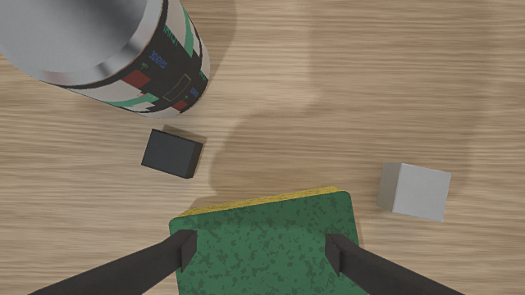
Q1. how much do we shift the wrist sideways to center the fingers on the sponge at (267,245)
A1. Right: 0.4 centimeters

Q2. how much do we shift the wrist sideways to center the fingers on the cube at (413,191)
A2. Right: 9.5 centimeters

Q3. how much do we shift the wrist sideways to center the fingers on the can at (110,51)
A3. Left: 5.8 centimeters

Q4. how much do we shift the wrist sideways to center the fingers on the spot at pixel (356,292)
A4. Right: 5.6 centimeters

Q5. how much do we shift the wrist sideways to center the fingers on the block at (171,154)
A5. Left: 6.0 centimeters

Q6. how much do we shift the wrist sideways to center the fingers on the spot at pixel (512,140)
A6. Right: 18.0 centimeters

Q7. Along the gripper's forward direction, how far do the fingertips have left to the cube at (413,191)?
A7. 3.4 centimeters

